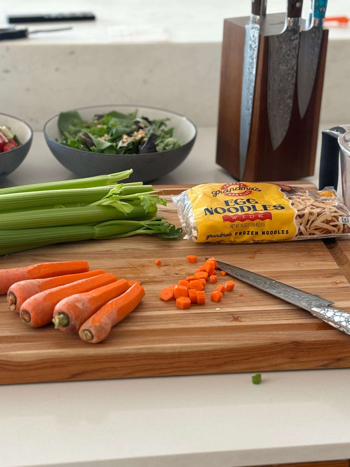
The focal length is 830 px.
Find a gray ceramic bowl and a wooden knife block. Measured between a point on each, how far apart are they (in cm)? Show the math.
Gray ceramic bowl: at (122, 160), depth ≈ 116.3 cm
Wooden knife block: at (259, 138), depth ≈ 119.7 cm
Offset in the image plane ≈ 19.9 cm
Depth offset = 119.7 - 116.3 = 3.4 cm
Total distance = √(offset in the image plane² + depth offset²) = √(19.9² + 3.4²) = 20.2 cm
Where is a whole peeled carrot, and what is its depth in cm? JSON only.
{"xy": [53, 296], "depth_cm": 89.8}
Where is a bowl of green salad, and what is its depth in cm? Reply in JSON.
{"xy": [120, 141], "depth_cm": 122.5}
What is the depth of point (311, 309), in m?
0.912
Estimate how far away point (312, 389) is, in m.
0.875
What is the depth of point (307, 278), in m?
0.989
